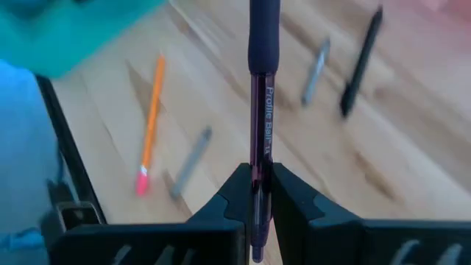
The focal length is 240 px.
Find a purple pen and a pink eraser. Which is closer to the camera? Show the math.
Purple pen: pixel (263, 40), depth ≈ 8.6 cm
Pink eraser: pixel (143, 179), depth ≈ 28.3 cm
Compare the depths: 8.6 < 28.3
Closer: purple pen
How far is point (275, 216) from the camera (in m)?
0.094
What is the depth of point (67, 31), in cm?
32.4
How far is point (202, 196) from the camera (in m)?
0.260
